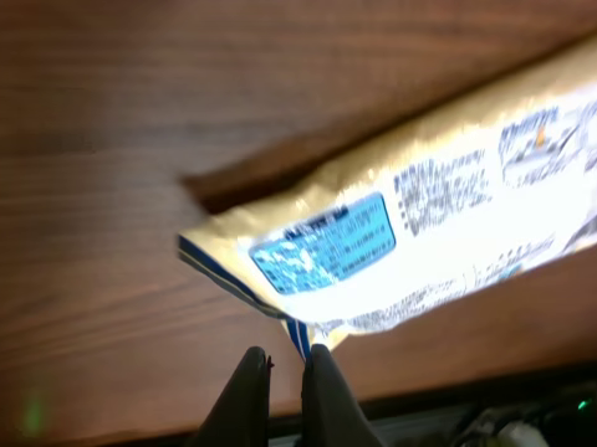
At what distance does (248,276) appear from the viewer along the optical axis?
0.586ft

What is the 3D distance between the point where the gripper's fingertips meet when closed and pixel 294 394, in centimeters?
26.3

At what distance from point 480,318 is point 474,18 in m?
0.229

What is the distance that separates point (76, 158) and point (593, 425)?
18.37 inches

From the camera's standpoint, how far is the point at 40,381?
248 mm

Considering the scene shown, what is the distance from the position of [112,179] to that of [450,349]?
29.3cm

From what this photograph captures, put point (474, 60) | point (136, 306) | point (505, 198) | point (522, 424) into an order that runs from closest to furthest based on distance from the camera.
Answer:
point (474, 60) → point (505, 198) → point (136, 306) → point (522, 424)

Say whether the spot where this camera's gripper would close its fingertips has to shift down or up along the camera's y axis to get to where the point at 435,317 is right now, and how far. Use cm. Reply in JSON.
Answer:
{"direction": "down", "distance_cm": 3.3}

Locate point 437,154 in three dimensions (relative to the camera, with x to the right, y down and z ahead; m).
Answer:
(0.055, -0.027, 0.162)

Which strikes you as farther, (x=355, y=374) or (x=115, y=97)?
(x=355, y=374)

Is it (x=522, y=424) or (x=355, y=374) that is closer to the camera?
(x=355, y=374)

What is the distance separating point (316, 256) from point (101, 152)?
0.097 meters

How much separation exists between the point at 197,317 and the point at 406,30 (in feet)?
0.598

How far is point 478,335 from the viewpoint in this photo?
1.076ft

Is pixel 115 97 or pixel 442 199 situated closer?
pixel 115 97

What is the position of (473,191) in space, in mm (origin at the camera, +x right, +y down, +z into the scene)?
(76, -14, 179)

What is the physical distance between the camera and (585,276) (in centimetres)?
29.8

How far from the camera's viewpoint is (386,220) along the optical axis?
0.174 metres

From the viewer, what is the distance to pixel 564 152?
0.181m

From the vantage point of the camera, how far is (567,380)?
0.402 m

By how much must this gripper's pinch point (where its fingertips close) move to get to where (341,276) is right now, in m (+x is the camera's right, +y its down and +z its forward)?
(0.025, -0.010, 0.093)

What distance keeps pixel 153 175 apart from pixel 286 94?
2.49 inches

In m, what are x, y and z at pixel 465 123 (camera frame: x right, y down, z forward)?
(0.065, -0.039, 0.161)

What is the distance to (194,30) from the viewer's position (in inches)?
5.11

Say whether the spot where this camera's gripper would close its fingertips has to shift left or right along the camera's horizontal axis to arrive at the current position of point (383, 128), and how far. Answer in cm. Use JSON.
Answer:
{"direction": "right", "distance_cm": 4.1}

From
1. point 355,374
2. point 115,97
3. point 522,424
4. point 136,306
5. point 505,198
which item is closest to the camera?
point 115,97

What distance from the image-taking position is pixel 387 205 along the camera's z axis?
0.556ft
